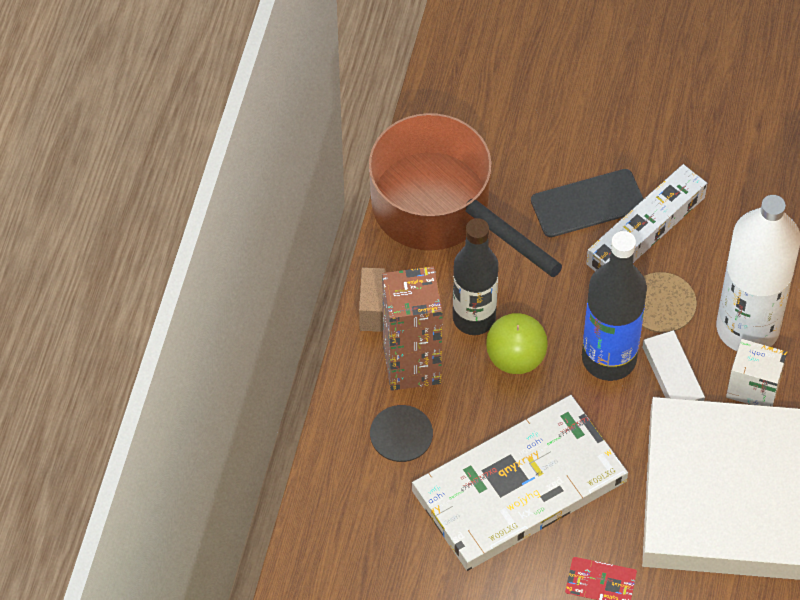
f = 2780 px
(1) Looking at this photo, what's the depth of the card @ (600, 580) in centimeters?
Solution: 364 cm
(2) Is the gap between the camera and the spot at pixel (470, 283) smaller than 160 cm?
Solution: No
(3) How far does the bottle @ (614, 313) lie from the point of view of this shot in centimeters?
Solution: 364 cm
